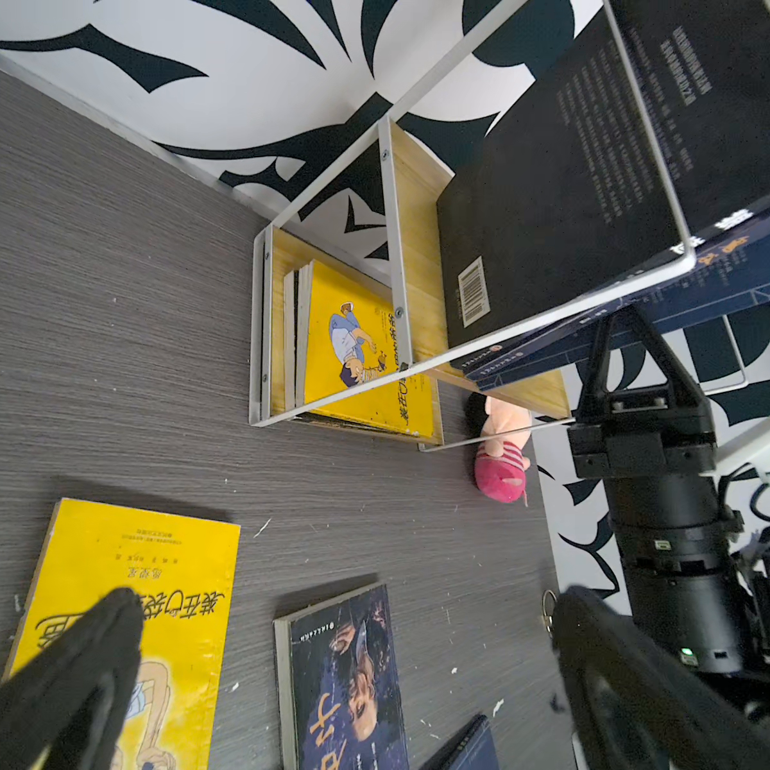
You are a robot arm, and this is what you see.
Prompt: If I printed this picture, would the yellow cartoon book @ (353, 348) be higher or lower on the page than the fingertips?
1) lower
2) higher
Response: 2)

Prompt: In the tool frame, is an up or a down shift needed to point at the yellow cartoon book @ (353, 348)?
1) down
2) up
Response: 1)

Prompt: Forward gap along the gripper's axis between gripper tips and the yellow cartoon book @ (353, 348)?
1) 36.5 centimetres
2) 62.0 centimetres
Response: 1)

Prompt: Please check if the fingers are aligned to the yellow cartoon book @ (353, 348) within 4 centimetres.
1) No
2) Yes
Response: 1)

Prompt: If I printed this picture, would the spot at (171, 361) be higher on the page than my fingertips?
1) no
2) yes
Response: 2)

